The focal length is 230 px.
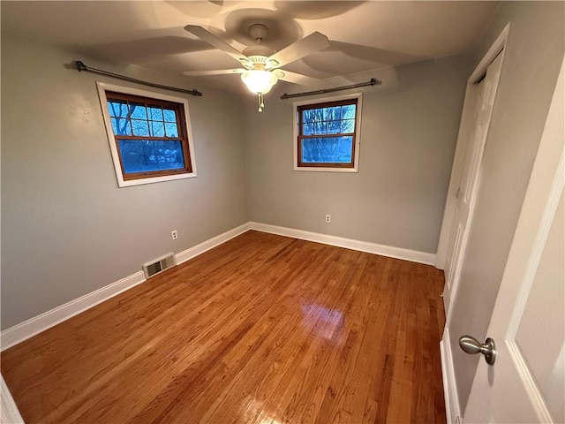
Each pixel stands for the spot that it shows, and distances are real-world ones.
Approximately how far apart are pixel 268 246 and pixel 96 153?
2.29 metres

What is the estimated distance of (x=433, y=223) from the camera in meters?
2.70

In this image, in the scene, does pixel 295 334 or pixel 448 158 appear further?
pixel 448 158

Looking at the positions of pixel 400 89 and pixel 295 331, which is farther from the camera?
pixel 400 89

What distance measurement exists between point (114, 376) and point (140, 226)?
57.5 inches

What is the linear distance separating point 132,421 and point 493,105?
110 inches

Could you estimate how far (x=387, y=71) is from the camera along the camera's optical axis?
2533 mm

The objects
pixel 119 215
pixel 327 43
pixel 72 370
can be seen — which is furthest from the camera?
pixel 119 215

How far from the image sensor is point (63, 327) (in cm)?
195

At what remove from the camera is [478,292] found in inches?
44.1

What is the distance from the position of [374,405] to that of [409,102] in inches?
109

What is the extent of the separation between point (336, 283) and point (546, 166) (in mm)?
2190

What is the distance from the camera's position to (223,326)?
1920 millimetres

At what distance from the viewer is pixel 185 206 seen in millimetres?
2994

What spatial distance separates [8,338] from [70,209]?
1061 mm

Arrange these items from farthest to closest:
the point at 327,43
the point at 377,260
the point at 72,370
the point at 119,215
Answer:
the point at 377,260 → the point at 119,215 → the point at 72,370 → the point at 327,43

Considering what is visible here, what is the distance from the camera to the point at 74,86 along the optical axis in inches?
75.7

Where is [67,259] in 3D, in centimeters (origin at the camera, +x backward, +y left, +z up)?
(-203, 193, -42)

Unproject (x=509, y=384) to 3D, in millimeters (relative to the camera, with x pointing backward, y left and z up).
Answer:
(-500, -503, -382)

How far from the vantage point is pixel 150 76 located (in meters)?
2.42

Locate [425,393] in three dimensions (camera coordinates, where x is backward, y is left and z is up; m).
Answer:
(-1.37, -0.87, -1.10)

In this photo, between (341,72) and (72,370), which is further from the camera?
(341,72)

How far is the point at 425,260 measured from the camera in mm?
2830
